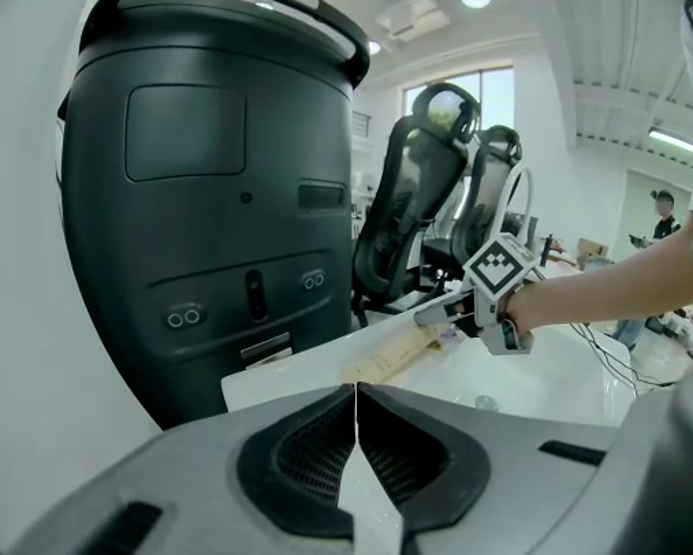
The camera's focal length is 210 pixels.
Which object, pixel (481,372) or pixel (168,246), has more distance to the camera?
Answer:
Pixel (481,372)
Compute the depth of the pack @ (390,353) in camera coordinates.
Answer:
30.1 centimetres
Estimate the camera's range to pixel (248,272).
Answer:
30.3 centimetres
